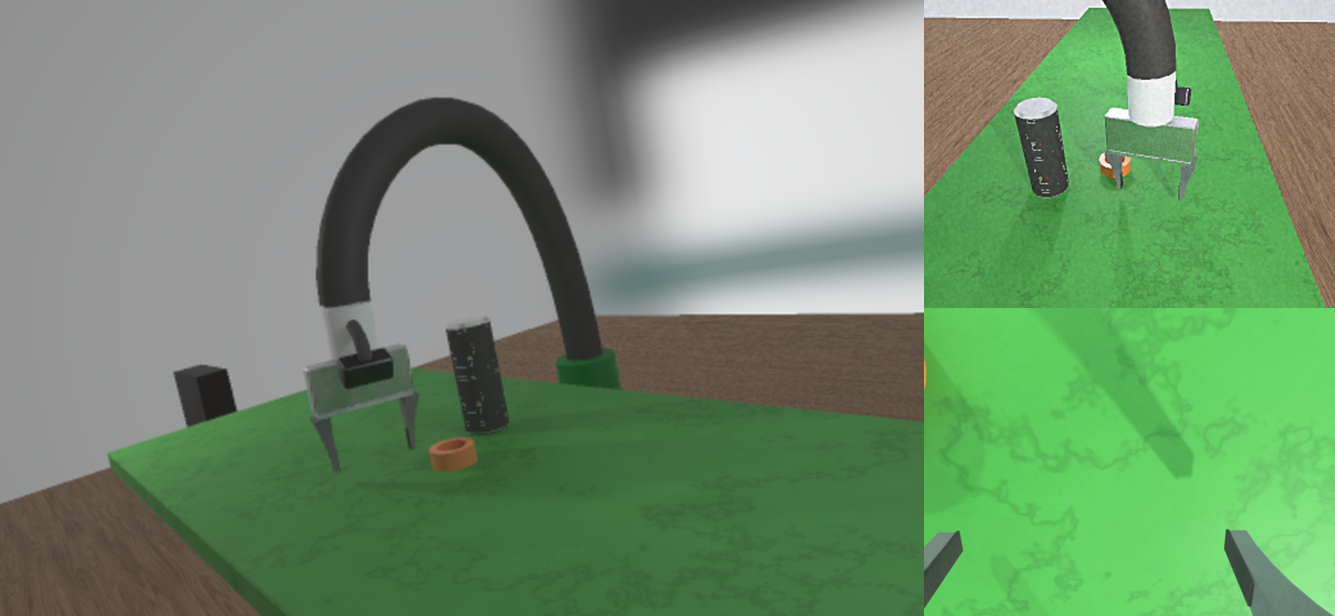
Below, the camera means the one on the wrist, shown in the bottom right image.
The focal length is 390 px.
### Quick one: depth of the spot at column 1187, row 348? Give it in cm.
11 centimetres

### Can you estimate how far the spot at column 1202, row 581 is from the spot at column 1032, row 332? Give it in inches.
4 inches

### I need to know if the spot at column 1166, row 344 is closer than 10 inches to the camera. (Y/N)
Y

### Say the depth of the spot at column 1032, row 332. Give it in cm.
11 centimetres

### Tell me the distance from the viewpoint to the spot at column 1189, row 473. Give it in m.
0.13 metres

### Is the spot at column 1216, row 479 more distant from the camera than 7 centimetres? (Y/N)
Y

